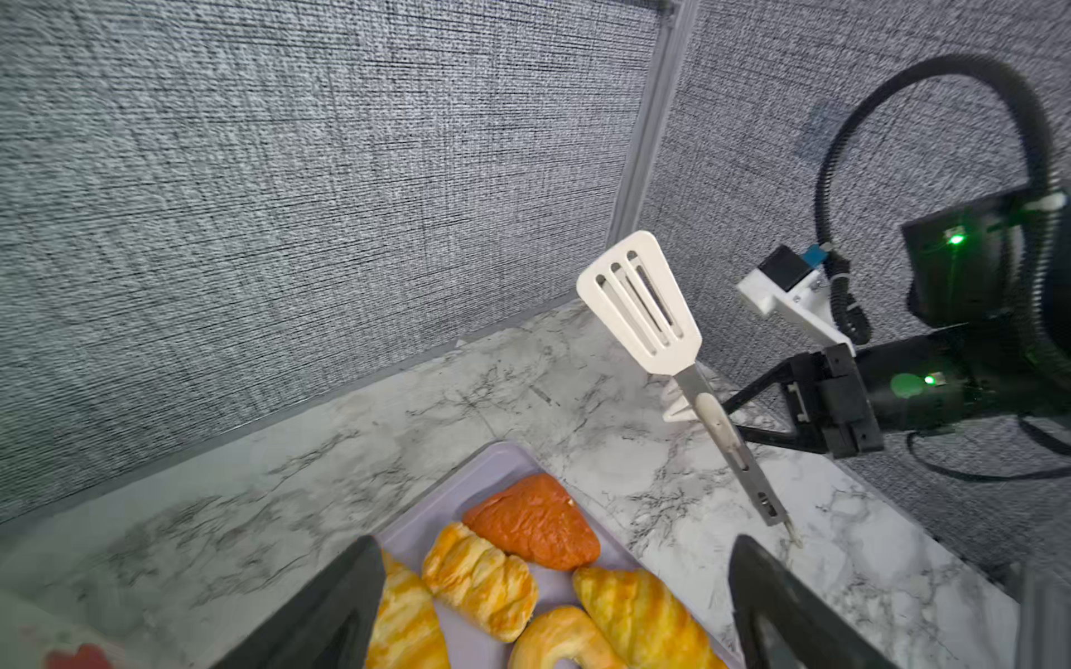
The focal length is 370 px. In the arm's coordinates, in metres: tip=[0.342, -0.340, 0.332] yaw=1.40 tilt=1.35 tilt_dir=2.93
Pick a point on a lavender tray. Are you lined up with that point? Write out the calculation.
Lavender tray: at (503, 463)
Going straight down, the gripper lands: below the image
Error right in the image ≈ -0.007 m
Error up in the image ≈ 0.233 m
Image right, in the arm's axes = (cos(yaw), sin(yaw)) = (cos(1.40), sin(1.40)) = (0.170, 0.985)
Image up, in the arm's axes = (-sin(yaw), cos(yaw)) = (-0.985, 0.170)
Move = error right * image right + error up * image up = -0.007 * (0.170, 0.985) + 0.233 * (-0.985, 0.170) = (-0.231, 0.033) m
Goal = tip + move = (0.342, -0.340) + (-0.231, 0.033) = (0.111, -0.307) m
Distance to move = sqrt((-0.231)^2 + 0.033^2) = 0.233 m
Lined up (within 0.02 m)? 0.233 >= 0.02, so no
